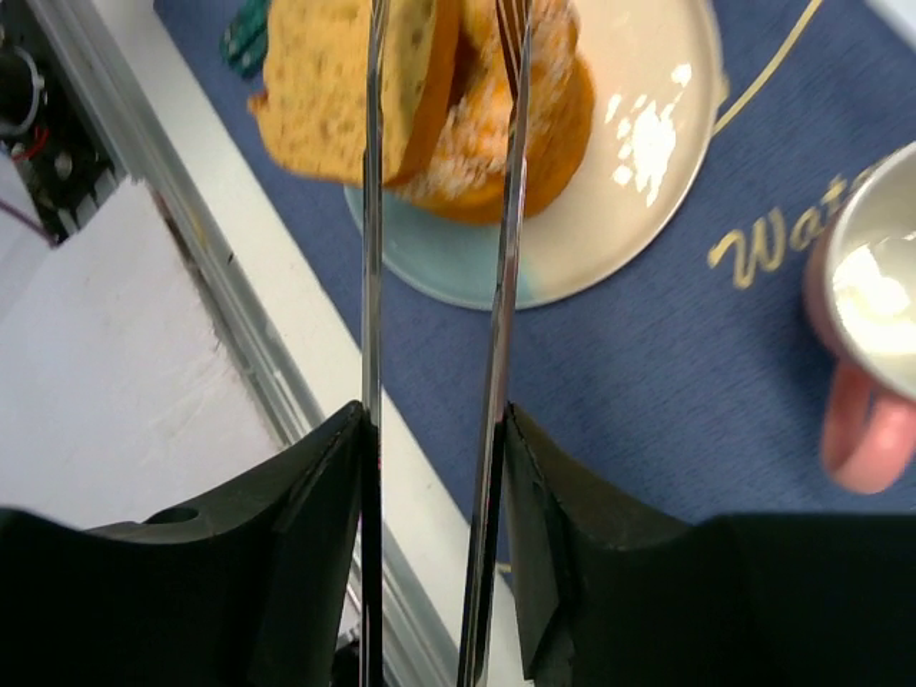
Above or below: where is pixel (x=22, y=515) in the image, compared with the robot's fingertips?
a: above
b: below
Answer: b
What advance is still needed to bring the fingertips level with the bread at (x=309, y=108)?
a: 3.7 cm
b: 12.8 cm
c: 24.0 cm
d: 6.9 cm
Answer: b
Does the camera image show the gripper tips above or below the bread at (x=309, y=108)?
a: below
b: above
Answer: a
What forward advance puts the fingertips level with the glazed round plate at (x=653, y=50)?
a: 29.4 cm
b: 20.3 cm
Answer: b
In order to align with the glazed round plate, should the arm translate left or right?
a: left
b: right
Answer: b
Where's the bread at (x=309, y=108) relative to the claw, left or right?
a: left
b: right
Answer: a
